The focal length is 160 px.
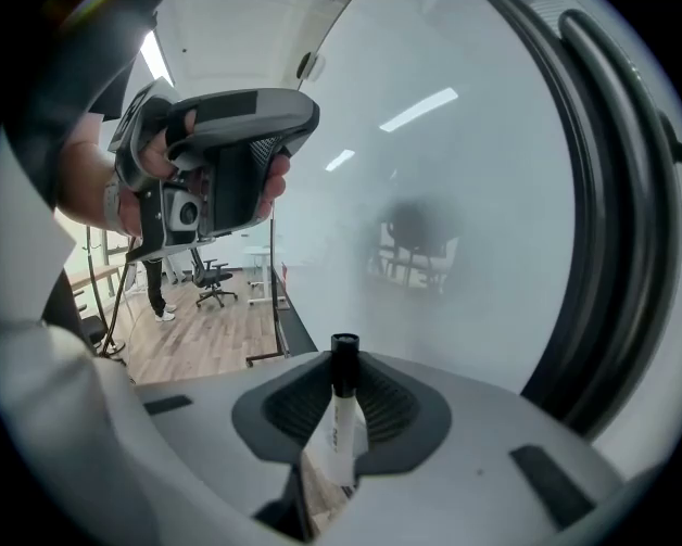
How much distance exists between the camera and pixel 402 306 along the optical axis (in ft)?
0.394

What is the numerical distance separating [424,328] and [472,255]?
0.057 metres

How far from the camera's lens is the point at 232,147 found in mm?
87

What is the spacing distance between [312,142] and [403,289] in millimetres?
402

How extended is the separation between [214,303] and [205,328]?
70.4 cm

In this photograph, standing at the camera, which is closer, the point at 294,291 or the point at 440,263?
the point at 440,263

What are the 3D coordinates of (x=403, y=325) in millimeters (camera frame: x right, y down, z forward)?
(48, 40, 119)

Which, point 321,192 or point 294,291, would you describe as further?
point 294,291

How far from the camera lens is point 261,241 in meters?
3.778

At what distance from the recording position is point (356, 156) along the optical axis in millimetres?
173

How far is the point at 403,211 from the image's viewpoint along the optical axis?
11.6 centimetres

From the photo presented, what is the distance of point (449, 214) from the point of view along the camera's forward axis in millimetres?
85

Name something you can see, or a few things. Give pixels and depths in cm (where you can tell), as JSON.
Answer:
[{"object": "office chair", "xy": [212, 278], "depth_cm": 239.0}, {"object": "wooden floor", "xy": [201, 332], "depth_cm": 161.1}, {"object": "whiteboard marker", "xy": [339, 428]}]

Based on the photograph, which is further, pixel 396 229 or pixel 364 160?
pixel 364 160

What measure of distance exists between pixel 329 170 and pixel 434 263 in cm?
23.0

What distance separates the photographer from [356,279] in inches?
6.96

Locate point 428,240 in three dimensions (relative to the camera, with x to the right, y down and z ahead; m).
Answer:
(0.057, -0.021, 0.099)

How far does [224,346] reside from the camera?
4.780 ft
